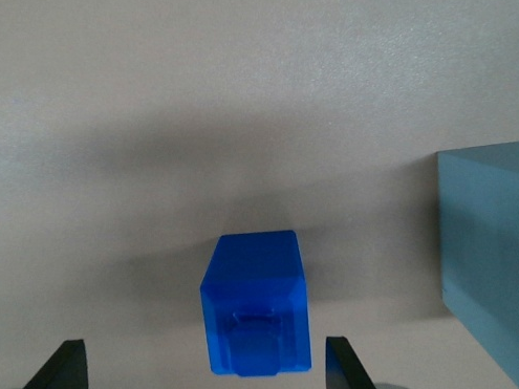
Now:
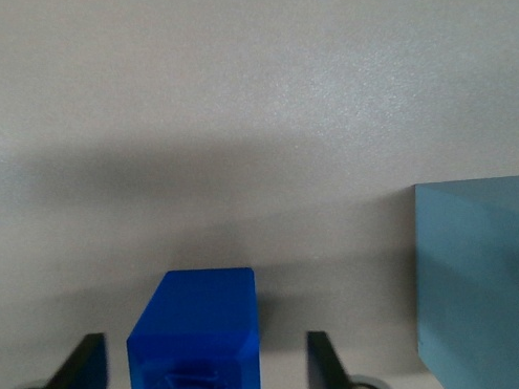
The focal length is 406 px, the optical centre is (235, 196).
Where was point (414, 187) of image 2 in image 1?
[437, 154]
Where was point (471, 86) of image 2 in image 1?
[489, 60]
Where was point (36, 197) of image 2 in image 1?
[108, 177]
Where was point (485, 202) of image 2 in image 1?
[495, 166]
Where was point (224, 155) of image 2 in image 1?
[267, 134]
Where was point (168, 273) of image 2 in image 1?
[221, 237]
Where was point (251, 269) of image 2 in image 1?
[293, 232]
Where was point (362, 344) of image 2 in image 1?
[392, 293]
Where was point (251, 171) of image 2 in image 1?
[290, 146]
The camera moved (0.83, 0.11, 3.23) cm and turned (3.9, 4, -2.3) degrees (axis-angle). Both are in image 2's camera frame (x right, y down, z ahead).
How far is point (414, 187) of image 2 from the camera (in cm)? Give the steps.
Match in image 1: (437, 154)
Lens distortion: small
Corrected for the turn = (437, 154) rotated by (-3.9, -4, 2.3) degrees = (403, 190)
Shift in x = 403 − 414 = -11 px
Pixels from centre = 403 − 235 = 168 px
Depth = (focal length × move right − pixels from centre × move ahead) / shift = (406 × 0.83 − 168 × 3.23) / (-11) = (336.98 − 542.64) / (-11) = -205.66 / (-11) = 18.7 cm
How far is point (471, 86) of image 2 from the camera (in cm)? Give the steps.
Match in image 1: (489, 60)
Lens distortion: small
Corrected for the turn = (489, 60) rotated by (-3.9, -4, 2.3) degrees = (451, 104)
Shift in x = 451 − 471 = -20 px
Pixels from centre = 451 − 235 = 216 px
Depth = (focal length × move right − pixels from centre × move ahead) / shift = (406 × 0.83 − 216 × 3.23) / (-20) = (336.98 − 697.68) / (-20) = -360.7 / (-20) = 18.0 cm
